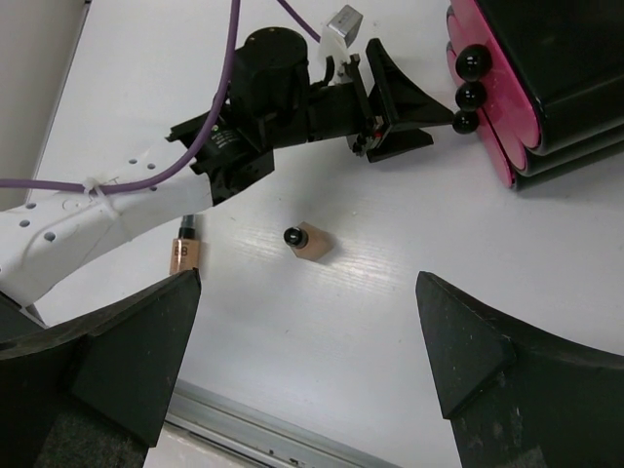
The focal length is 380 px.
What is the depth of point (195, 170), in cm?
33.2
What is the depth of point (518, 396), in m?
0.072
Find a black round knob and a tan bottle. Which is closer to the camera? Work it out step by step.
Black round knob: pixel (473, 63), depth ≈ 32.4 cm
Tan bottle: pixel (185, 251), depth ≈ 53.1 cm
Comparison: 32.4 < 53.1
Answer: black round knob
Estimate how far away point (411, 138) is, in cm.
45.8
